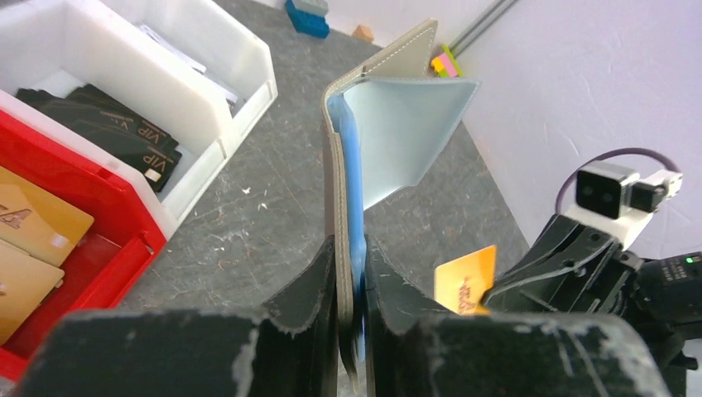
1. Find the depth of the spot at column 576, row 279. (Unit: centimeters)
29.2cm
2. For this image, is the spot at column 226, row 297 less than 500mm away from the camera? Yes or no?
Yes
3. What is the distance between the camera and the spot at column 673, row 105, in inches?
24.1in
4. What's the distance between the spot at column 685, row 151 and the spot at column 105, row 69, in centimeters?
83.6cm
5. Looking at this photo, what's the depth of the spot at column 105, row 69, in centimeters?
32.2cm
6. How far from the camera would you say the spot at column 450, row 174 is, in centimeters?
69.6cm
